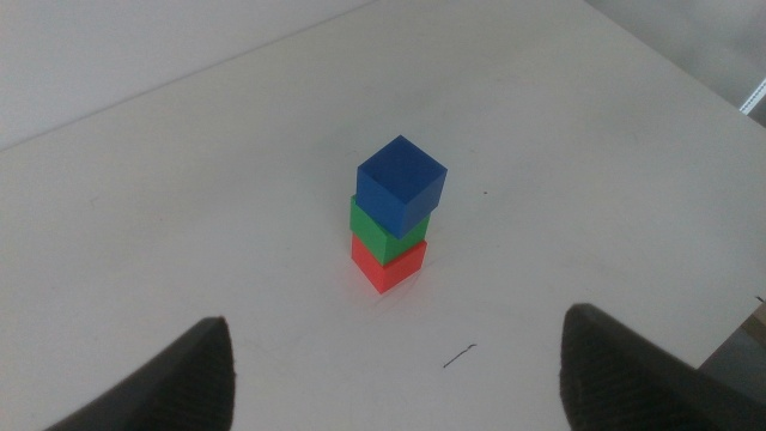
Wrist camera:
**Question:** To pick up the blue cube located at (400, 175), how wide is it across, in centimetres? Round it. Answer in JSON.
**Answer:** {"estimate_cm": 7}

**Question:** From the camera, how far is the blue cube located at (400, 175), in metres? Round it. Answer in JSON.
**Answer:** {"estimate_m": 0.42}

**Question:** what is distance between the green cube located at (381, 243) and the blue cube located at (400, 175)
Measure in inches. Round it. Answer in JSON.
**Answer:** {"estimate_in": 3}

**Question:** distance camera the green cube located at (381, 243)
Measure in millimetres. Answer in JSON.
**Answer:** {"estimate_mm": 459}

